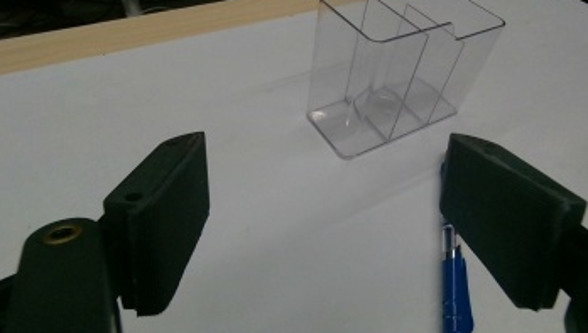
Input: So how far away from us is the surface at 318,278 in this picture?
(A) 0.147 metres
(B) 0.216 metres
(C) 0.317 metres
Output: B
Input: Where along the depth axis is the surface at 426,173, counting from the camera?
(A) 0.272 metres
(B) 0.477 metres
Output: A
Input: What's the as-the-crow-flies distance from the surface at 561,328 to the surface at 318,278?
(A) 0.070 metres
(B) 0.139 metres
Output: B
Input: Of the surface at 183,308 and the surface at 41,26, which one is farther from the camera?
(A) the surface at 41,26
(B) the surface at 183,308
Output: A
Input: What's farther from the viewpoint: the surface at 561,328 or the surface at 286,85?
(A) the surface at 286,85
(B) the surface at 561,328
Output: A
